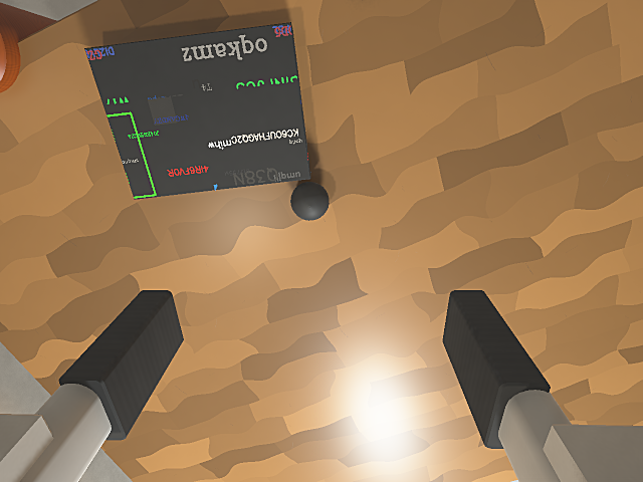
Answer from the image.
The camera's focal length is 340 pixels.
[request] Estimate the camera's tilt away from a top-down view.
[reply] Roughly 22 deg
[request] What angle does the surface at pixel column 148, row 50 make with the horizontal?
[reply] Roughly 0 deg
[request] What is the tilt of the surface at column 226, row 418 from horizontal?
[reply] Roughly 0 deg
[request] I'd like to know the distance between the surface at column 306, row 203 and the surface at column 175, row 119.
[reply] Roughly 15 cm
